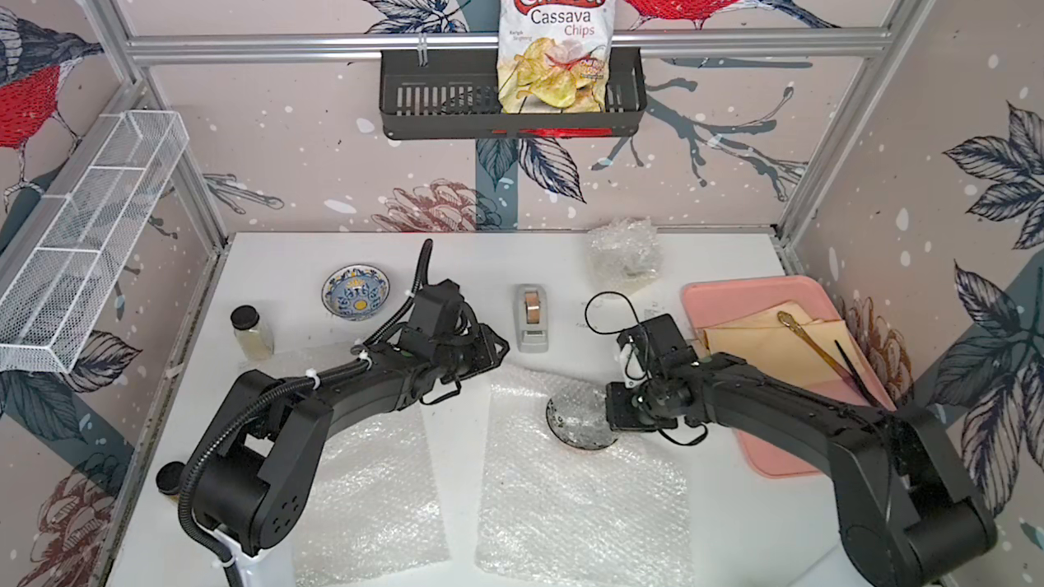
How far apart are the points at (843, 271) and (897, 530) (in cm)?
77.7
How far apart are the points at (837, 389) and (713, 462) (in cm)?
28.0
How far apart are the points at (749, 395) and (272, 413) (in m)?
0.467
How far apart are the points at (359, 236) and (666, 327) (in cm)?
70.5
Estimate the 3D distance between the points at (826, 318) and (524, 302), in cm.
54.7
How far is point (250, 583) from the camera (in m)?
0.558
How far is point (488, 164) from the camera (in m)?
1.158
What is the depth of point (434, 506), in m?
0.869
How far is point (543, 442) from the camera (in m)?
0.937
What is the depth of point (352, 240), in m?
1.264
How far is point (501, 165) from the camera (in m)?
1.160
